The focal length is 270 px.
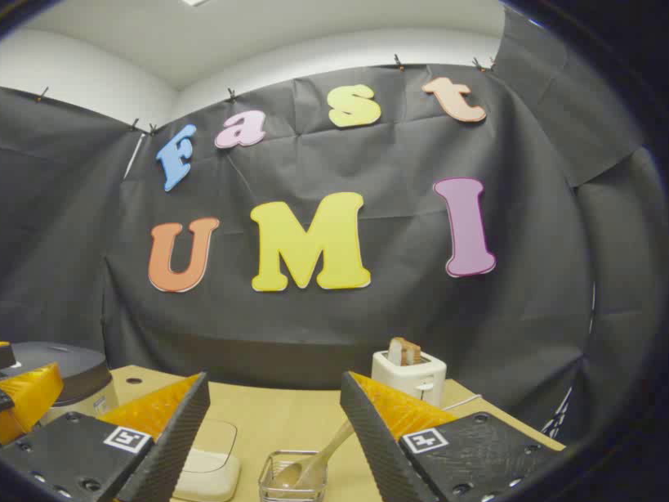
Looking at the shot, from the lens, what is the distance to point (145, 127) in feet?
4.371

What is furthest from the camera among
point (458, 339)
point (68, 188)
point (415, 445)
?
point (68, 188)

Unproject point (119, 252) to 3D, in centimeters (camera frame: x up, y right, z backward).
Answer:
(2.4, -97.3, -94.9)

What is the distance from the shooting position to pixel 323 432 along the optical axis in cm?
44.0

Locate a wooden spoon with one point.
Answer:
(317, 459)

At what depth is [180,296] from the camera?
2.745 feet

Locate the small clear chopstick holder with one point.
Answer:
[291,483]

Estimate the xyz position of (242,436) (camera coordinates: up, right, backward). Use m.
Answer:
(-0.429, -0.165, -0.401)

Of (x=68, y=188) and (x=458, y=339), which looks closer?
(x=458, y=339)

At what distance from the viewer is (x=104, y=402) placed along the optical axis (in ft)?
0.787

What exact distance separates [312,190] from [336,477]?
821 mm

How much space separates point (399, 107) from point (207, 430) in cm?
121.3

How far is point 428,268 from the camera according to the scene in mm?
677

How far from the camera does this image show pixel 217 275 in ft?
2.715

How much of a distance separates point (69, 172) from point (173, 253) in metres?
0.841

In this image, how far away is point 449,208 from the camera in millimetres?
692

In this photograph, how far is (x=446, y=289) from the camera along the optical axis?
0.665 m

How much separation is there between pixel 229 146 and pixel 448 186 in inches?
33.15
